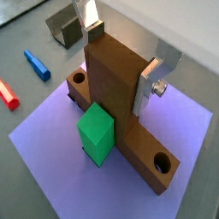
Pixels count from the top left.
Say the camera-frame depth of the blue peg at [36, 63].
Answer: Approximately 323 mm
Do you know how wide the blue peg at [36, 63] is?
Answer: Approximately 25 mm
